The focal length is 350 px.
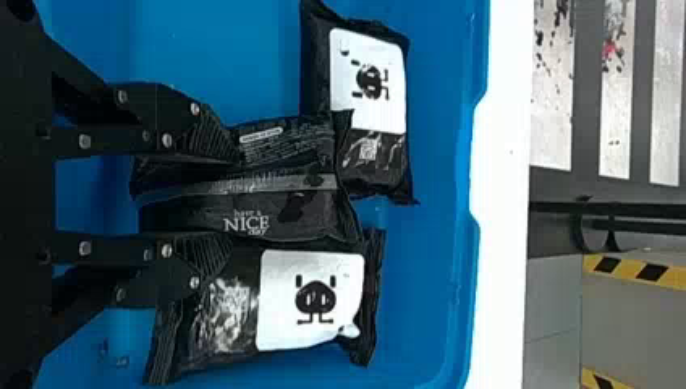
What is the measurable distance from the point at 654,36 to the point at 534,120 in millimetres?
1644

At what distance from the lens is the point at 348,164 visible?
8.52 inches

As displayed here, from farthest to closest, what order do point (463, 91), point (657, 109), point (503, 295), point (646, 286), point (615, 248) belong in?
1. point (657, 109)
2. point (615, 248)
3. point (646, 286)
4. point (503, 295)
5. point (463, 91)

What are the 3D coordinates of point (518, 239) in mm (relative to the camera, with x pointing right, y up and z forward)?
(189, -51, 387)

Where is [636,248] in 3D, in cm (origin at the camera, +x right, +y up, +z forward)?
(187.4, -36.1, 225.8)

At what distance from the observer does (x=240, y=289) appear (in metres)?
0.201

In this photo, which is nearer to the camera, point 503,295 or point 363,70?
point 363,70

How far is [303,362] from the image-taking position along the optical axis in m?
0.231

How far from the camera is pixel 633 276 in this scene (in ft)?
5.805

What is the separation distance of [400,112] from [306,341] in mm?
156

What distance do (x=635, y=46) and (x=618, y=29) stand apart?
9.52 inches

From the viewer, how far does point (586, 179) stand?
1.979 metres

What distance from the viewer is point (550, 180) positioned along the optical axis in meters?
1.781

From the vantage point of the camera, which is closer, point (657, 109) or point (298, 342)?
point (298, 342)

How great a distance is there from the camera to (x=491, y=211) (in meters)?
0.362

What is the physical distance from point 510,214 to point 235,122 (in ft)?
0.983

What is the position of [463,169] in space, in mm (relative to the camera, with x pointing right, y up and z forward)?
(79, 16, 239)

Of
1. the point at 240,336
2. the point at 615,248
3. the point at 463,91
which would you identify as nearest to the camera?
the point at 240,336

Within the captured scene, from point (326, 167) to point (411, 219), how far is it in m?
0.098

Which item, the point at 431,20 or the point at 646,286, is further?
the point at 646,286

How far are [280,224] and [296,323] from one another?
70 millimetres

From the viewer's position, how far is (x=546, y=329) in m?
1.778

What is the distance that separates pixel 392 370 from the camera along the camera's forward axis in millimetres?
238
